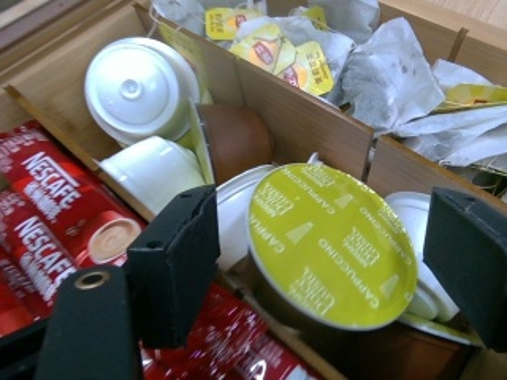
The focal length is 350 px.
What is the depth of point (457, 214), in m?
0.08
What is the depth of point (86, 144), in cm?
17.9
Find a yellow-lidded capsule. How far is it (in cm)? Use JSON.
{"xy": [331, 246], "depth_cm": 9.0}
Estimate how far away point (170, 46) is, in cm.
16.7
